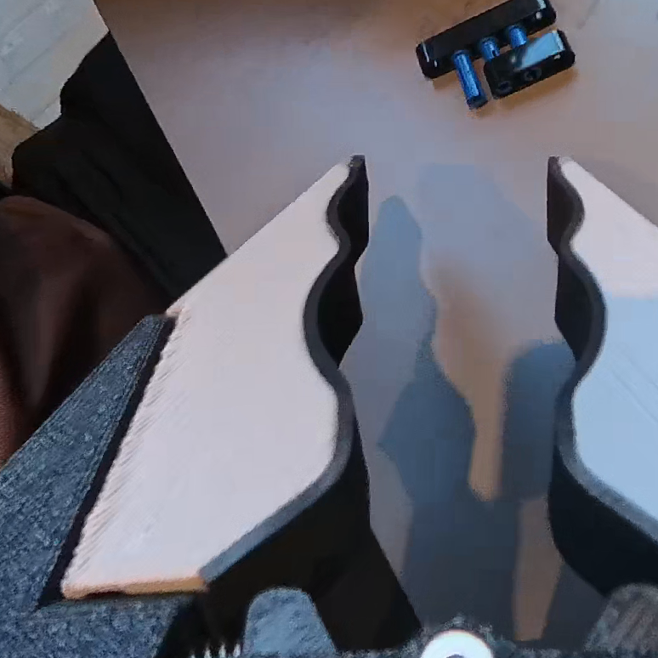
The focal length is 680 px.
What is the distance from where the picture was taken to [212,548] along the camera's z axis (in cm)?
7.1

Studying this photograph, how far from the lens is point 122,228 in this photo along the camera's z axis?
360 millimetres

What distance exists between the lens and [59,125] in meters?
0.425

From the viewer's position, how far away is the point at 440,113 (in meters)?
0.179

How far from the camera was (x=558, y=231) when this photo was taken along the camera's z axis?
124mm

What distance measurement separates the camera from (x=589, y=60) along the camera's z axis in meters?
0.159
